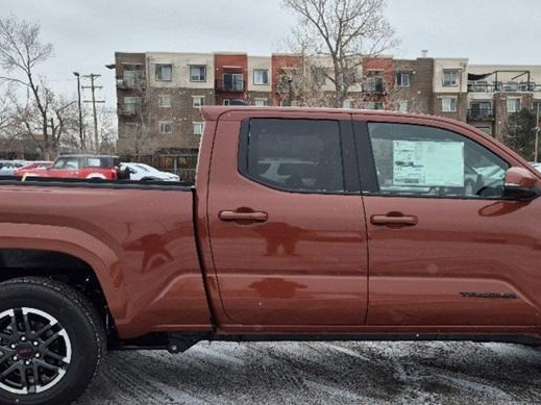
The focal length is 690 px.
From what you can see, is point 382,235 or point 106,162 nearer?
point 382,235

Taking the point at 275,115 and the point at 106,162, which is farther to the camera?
the point at 106,162

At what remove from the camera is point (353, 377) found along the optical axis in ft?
15.9

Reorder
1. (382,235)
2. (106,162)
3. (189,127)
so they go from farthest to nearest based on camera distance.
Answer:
(189,127) > (106,162) > (382,235)

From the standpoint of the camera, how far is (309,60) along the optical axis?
4303 cm

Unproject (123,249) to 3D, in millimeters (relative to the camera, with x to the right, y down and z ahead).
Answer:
(-850, 280, 4091)

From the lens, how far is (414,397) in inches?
172

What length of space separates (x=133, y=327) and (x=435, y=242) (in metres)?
1.88

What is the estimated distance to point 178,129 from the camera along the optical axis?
6445cm

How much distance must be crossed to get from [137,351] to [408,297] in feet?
8.78

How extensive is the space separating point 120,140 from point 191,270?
62218mm

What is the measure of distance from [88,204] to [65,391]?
1.12m

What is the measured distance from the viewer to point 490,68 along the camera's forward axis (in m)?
70.4

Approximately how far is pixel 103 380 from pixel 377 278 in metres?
2.16

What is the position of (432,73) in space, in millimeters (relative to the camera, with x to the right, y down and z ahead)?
(15100, -11982, 64307)

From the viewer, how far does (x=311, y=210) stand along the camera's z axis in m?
4.08

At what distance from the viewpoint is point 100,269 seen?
4.08 metres

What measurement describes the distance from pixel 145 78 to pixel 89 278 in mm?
63656

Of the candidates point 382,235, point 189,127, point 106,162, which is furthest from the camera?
point 189,127

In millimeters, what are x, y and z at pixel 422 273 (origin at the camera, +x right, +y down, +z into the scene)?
(919, 425, 4058)

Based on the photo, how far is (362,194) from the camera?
163 inches

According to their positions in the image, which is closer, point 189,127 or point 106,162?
point 106,162

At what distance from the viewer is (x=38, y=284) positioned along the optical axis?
414cm
